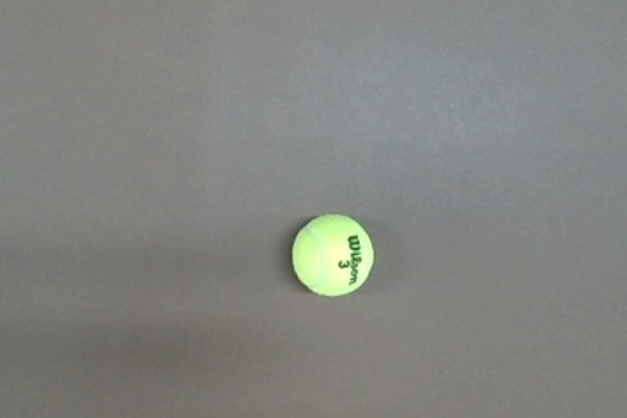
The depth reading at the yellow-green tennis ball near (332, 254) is 0.548 m.
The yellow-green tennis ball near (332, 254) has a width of 0.065 m.
